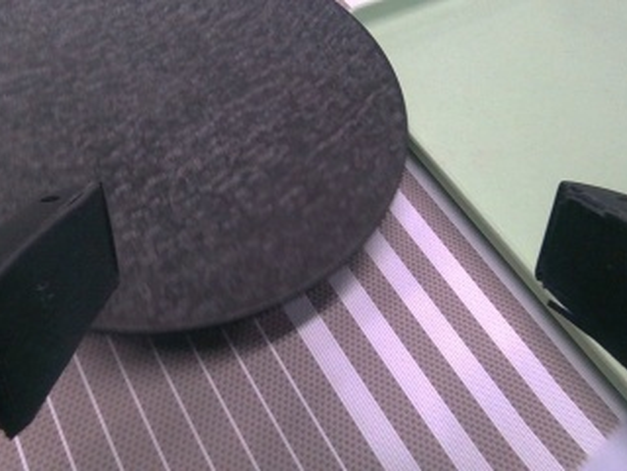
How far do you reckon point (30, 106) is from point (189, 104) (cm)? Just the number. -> 7.1
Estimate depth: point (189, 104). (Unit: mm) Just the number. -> 201
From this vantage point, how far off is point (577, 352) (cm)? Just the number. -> 18.1
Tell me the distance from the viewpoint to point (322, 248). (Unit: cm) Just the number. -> 16.5
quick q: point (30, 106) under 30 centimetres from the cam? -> Yep.
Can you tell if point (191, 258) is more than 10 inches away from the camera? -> Nope.
